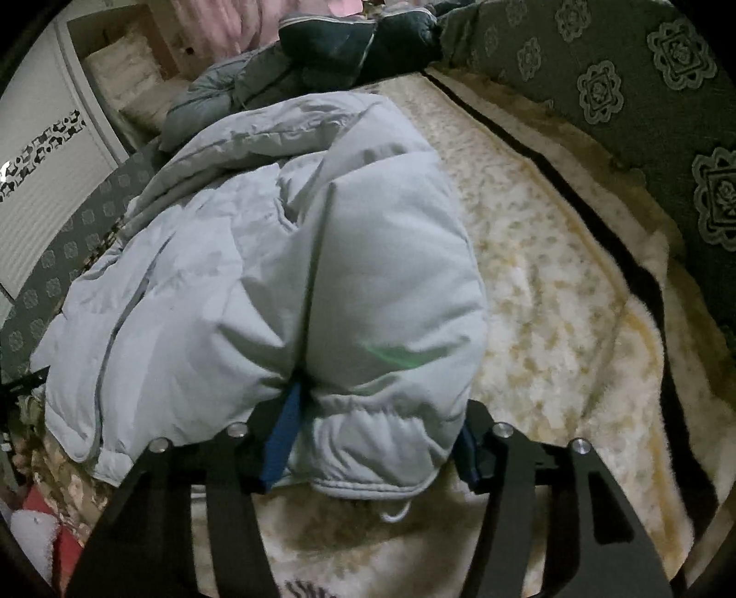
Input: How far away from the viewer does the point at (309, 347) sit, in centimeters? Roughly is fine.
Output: 10
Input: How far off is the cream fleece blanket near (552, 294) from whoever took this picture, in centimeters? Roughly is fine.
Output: 13
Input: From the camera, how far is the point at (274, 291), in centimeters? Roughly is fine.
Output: 10
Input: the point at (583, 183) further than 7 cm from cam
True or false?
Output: True.
